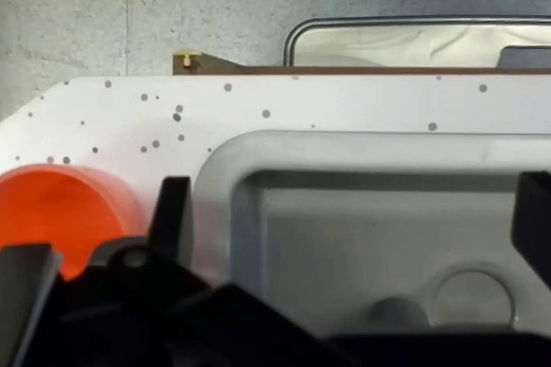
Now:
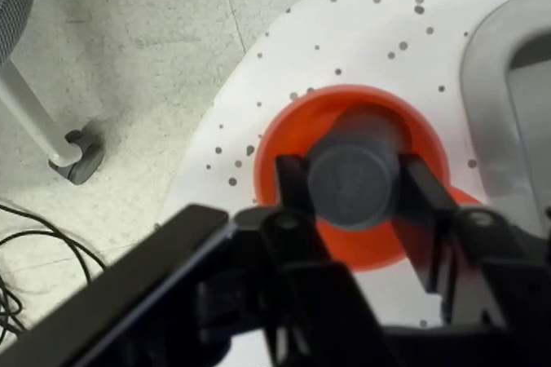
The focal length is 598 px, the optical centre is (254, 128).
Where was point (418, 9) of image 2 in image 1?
[176, 116]
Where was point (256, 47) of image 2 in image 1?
[30, 106]
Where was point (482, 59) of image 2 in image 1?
[215, 176]
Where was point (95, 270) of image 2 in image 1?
out of view
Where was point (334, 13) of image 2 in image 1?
[105, 97]
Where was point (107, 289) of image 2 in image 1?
on the gripper
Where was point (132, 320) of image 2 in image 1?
on the gripper
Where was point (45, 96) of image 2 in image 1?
out of view
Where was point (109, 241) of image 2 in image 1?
out of view
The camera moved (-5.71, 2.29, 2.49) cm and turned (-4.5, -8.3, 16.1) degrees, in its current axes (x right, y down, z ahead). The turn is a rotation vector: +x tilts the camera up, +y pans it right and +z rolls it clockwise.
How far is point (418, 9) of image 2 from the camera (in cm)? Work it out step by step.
Match in image 1: (176, 116)
Lens distortion: small
Without the rotation = (176, 116) rotated by (4.5, 8.3, -16.1) degrees = (255, 80)
Disparity in x = 255 - 418 = -163 px
Pixels from centre = 255 - 254 = 1 px
Depth = (focal length * move right - pixels from centre * move ahead) / disparity = (598 * (-5.71) - 1 * 2.49) / (-163) = (-3414.58 - 2.49) / (-163) = -3417.07 / (-163) = 21.0 cm
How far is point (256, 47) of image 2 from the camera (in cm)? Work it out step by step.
Match in image 1: (30, 106)
Lens distortion: small
Without the rotation = (30, 106) rotated by (4.5, 8.3, -16.1) degrees = (119, 110)
Disparity in x = 119 - 256 = -137 px
Pixels from centre = 119 - 254 = -135 px
Depth = (focal length * move right - pixels from centre * move ahead) / disparity = (598 * (-5.71) - (-135) * 2.49) / (-137) = (-3414.58 - (-336.15)) / (-137) = -3078.43 / (-137) = 22.5 cm
